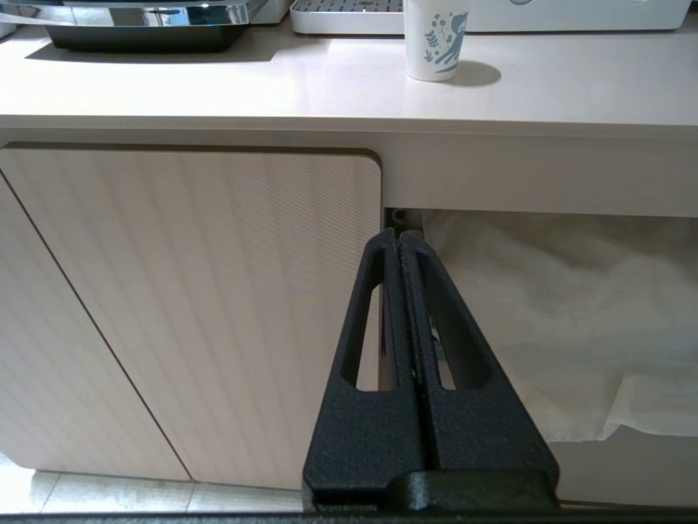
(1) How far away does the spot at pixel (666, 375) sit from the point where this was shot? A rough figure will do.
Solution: Estimated at 73 cm.
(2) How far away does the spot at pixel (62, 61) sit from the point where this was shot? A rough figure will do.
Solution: Estimated at 57 cm.
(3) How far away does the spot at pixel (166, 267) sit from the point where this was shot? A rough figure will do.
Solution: Estimated at 58 cm.
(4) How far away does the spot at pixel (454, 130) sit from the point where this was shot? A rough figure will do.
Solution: Estimated at 43 cm.
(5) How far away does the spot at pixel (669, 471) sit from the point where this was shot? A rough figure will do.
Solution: Estimated at 85 cm.
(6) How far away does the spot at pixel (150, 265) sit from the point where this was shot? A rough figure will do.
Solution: Estimated at 58 cm.
